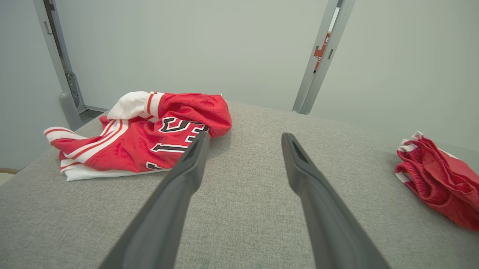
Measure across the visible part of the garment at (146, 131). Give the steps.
True size ≈ 21.9 cm
Endpoints: (60, 169), (222, 99)
Size in the image = sqrt((222 - 60)^2 + (169 - 99)^2) = 176 px
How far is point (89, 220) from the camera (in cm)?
17.5
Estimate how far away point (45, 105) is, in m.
0.54
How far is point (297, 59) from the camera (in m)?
0.66
